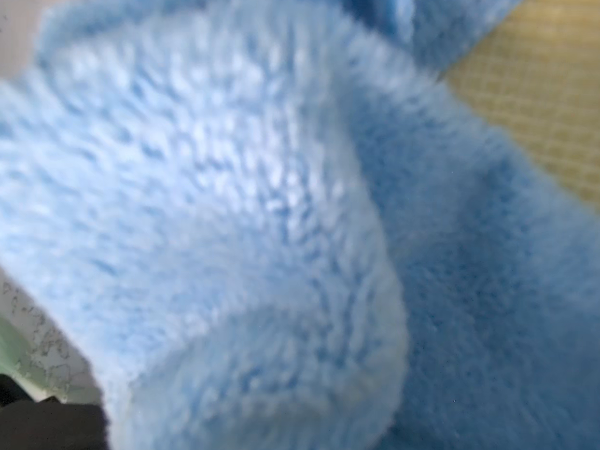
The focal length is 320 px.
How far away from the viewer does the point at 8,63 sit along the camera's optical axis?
110 millimetres

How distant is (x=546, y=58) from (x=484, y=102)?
0.038 ft

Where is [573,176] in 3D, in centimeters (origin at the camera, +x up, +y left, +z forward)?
(0.9, -5.6, 6.5)

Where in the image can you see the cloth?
(243, 224)

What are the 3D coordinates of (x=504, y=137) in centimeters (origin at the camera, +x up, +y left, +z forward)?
(1.7, -4.3, 6.7)

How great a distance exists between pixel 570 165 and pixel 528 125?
0.011 m

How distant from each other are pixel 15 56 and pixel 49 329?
0.344 ft

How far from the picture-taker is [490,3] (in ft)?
0.196

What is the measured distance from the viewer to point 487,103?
0.066 m

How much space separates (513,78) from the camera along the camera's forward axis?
6.3 centimetres

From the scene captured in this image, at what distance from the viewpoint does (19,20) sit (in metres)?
0.103

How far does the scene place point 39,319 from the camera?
0.148 metres

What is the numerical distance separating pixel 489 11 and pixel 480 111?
0.017 m

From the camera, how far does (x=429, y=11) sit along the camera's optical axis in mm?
62

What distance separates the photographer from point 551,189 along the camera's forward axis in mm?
67
